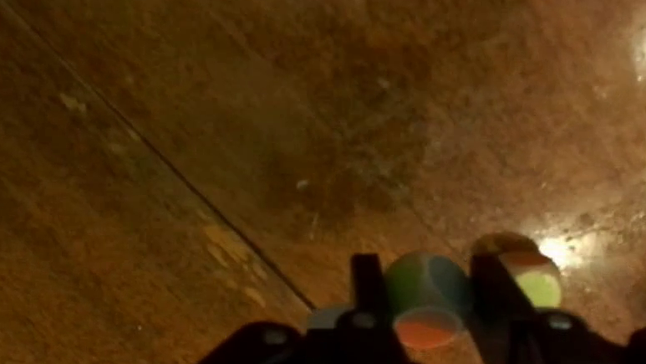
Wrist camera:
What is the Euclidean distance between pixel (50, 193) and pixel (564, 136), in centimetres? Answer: 18.4 cm.
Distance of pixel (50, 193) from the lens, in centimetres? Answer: 22.2 cm.
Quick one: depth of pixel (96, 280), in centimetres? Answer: 22.9 cm.
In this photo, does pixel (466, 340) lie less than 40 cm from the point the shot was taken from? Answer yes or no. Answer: Yes.
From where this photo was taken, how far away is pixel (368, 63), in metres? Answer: 0.211 m.
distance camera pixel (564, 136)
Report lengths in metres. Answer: 0.216 m.
